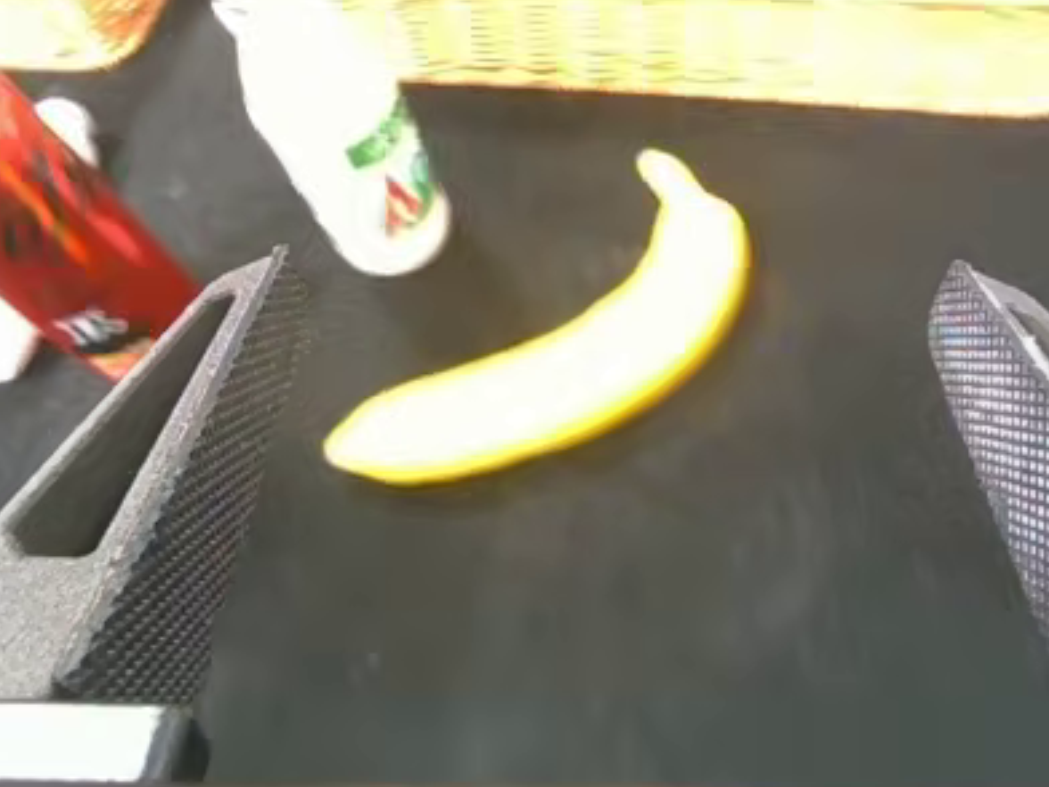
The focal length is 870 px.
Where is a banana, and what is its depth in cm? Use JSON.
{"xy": [557, 362], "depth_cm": 31.5}
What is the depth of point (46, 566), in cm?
8.0
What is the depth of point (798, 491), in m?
0.307
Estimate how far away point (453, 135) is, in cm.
41.2
